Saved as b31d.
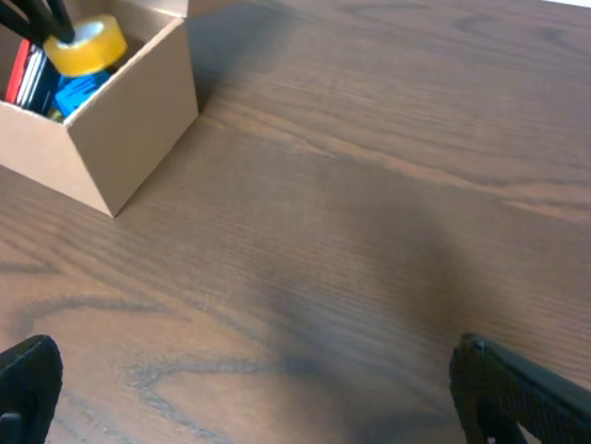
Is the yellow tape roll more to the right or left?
left
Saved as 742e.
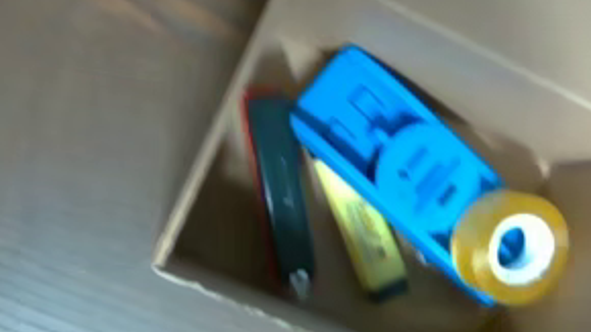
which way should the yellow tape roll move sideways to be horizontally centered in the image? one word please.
left
